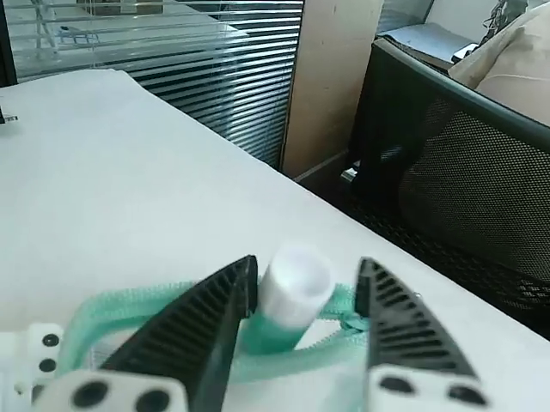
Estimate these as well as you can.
<question>Is the spot at pixel [199, 330] further back in the scene than the spot at pixel [46, 53]? (yes/no)</question>
<answer>no</answer>
<question>Is the spot at pixel [179, 325] further back in the scene than the spot at pixel [33, 118]? (yes/no)</question>
<answer>no</answer>
<question>Is the spot at pixel [154, 238] further back in the scene than the spot at pixel [273, 281]? (yes/no)</question>
<answer>yes</answer>
<question>How far off is the spot at pixel [25, 196] from whoever took this picture, in centimeters? No need to be exact. Write numbers in words.</question>
<answer>forty-one centimetres</answer>
<question>If you stretched a string from the spot at pixel [33, 118] straight to the spot at pixel [46, 53], how long would it be, in centimeters? No need to be exact. Write numbers in words.</question>
<answer>twenty-two centimetres</answer>
<question>Give me the direct distance from the spot at pixel [199, 330] to the spot at pixel [25, 196]. In centimeters, please. No need to be exact. Write numbers in words.</question>
<answer>forty centimetres</answer>
